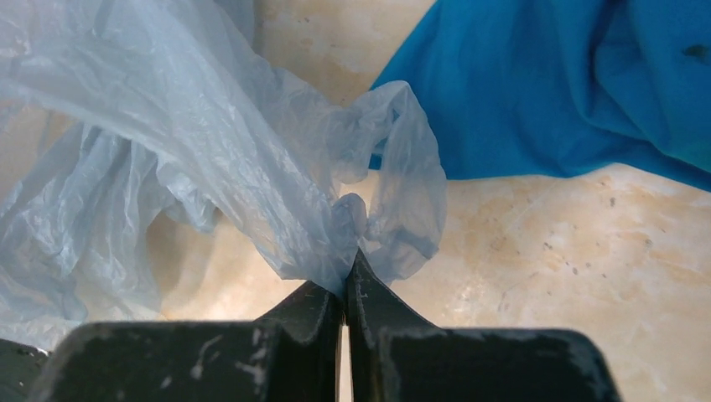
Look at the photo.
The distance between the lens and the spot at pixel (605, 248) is 19.8 centimeters.
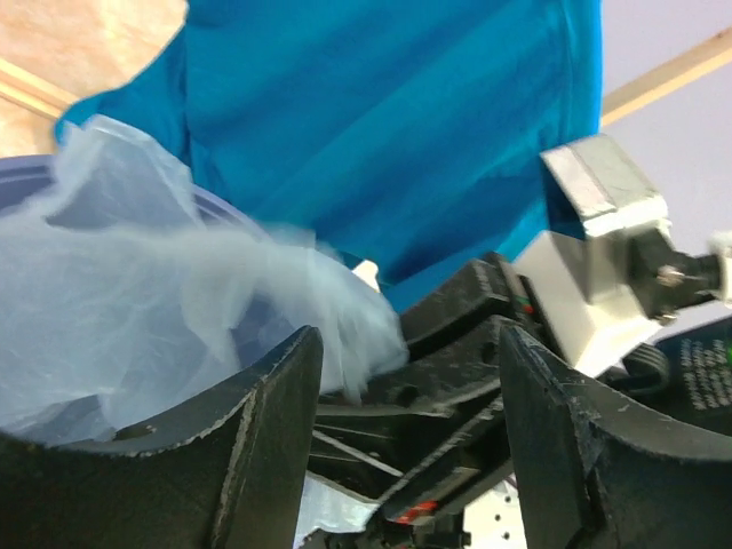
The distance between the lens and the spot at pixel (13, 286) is 17.4 centimeters.
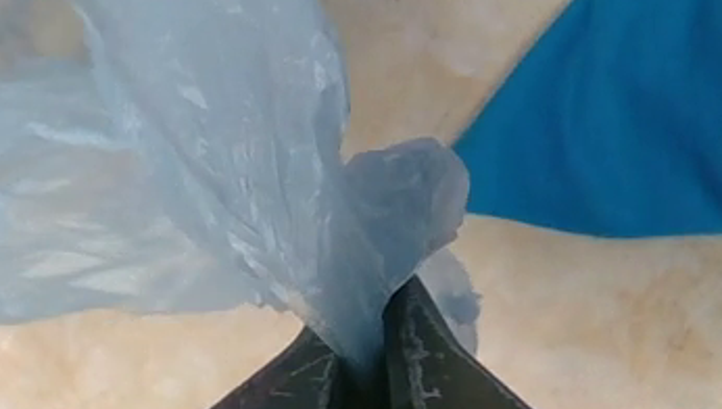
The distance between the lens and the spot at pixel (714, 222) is 32.3 centimeters.
